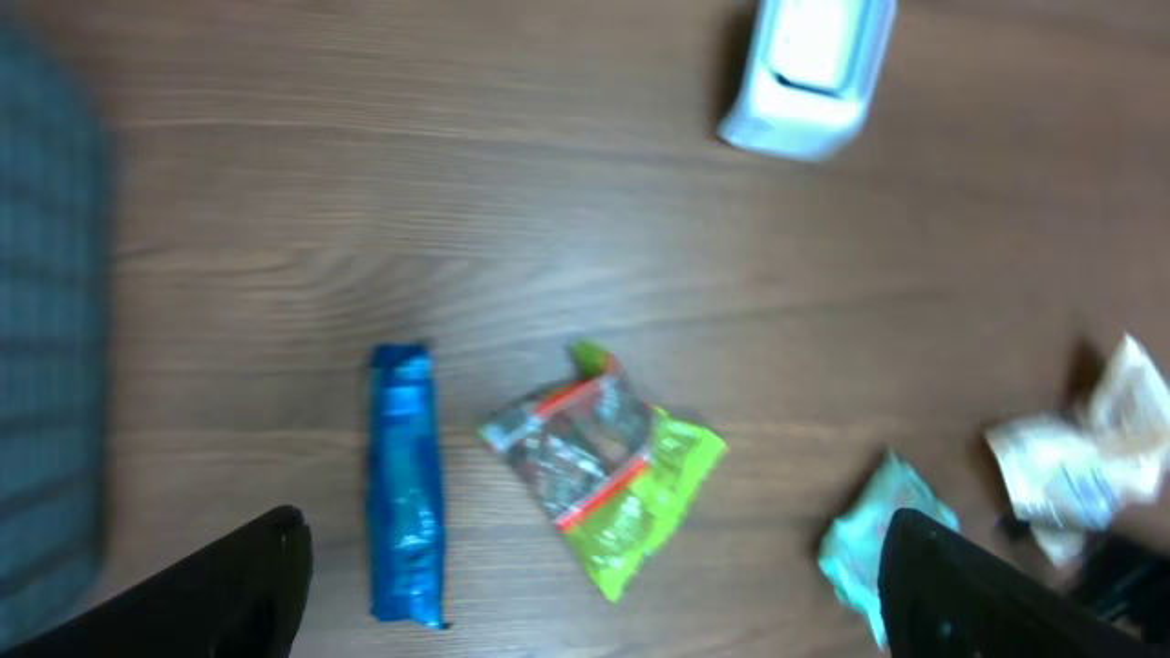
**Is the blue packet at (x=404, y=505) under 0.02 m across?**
no

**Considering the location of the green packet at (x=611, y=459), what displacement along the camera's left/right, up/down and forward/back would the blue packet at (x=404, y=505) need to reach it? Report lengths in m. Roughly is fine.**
right 0.13 m, then up 0.02 m, then forward 0.03 m

